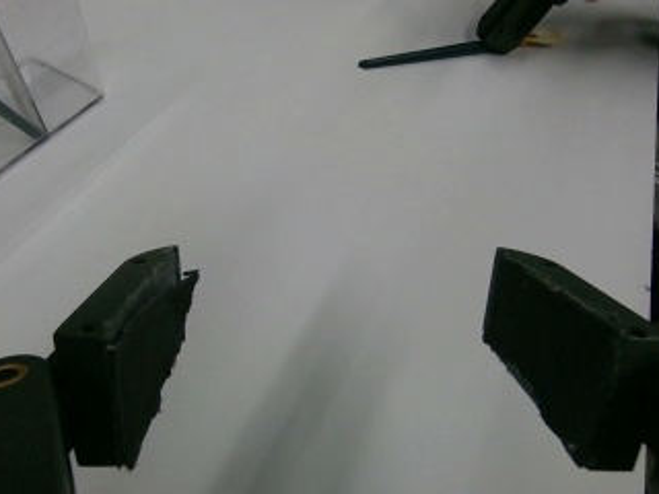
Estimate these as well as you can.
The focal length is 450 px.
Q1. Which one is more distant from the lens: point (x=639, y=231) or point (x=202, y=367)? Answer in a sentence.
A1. Point (x=639, y=231) is deeper.

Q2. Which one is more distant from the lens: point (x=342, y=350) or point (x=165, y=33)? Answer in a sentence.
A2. Point (x=165, y=33) is deeper.

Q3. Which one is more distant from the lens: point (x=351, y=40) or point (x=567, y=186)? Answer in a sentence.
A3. Point (x=351, y=40) is deeper.

